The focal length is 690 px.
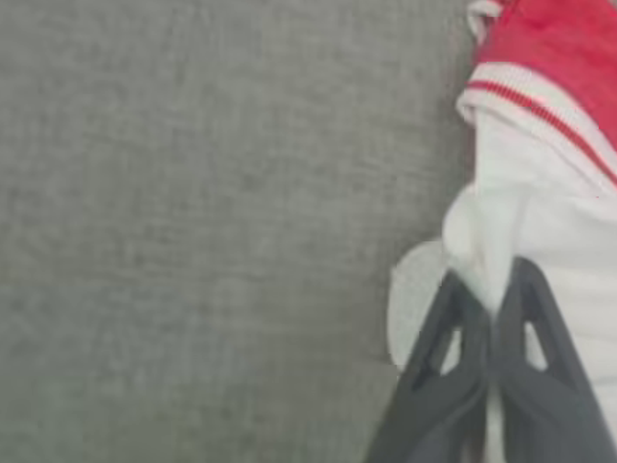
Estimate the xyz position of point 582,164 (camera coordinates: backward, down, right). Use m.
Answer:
(-0.173, -0.018, 0.071)

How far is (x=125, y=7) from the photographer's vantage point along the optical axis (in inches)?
7.20

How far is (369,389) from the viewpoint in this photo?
17.0 cm

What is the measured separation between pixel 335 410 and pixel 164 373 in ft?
0.12

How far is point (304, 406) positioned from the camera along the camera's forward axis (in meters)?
0.17

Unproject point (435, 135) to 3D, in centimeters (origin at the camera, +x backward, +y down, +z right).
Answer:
(-18.7, -2.6, 3.4)

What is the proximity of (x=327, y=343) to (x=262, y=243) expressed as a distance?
2.8 cm

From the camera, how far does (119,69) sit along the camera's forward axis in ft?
0.59

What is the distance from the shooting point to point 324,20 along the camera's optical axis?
0.19 metres

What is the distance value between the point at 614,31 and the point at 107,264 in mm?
149

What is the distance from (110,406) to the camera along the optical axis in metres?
0.16

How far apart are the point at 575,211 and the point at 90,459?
118mm

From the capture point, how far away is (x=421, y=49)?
193 mm

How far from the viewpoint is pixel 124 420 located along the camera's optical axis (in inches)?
6.38

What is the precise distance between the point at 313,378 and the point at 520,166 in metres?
0.07

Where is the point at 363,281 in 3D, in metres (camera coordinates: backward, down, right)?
(-0.175, 0.012, 0.014)

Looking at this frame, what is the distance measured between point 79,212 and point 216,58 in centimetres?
4.8

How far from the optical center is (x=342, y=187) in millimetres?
179
